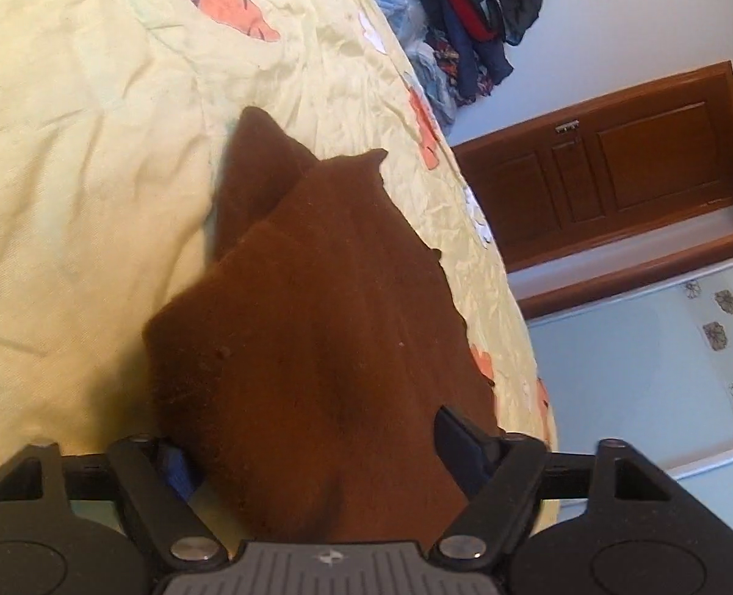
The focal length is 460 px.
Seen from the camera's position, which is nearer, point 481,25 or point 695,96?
point 481,25

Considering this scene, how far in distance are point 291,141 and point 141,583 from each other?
0.220 m

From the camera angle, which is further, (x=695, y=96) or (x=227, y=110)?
(x=695, y=96)

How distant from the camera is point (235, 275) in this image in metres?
0.154

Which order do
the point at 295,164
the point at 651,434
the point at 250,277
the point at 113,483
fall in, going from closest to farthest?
the point at 113,483
the point at 250,277
the point at 295,164
the point at 651,434

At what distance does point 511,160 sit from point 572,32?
81.5 centimetres

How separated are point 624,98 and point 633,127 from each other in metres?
0.178

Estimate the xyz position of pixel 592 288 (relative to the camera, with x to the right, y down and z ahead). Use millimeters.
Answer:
(827, -37, 1524)

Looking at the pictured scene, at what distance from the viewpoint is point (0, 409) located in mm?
80

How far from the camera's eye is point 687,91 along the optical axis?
187.5 cm

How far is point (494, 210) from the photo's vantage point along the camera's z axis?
257.7cm

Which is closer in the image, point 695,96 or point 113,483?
point 113,483

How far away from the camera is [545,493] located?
90mm

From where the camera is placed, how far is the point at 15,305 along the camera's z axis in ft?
0.298

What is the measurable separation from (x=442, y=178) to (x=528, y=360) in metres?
0.401

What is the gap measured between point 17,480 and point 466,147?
2533 mm

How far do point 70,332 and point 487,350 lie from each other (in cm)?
46.6

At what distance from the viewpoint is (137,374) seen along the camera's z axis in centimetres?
12.1

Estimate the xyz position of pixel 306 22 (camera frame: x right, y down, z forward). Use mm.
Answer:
(-41, -207, 298)

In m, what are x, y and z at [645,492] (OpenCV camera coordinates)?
(0.059, 0.040, 0.076)

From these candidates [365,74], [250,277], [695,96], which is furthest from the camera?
[695,96]

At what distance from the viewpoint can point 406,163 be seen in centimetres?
42.0

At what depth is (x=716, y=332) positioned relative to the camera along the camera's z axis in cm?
112.2
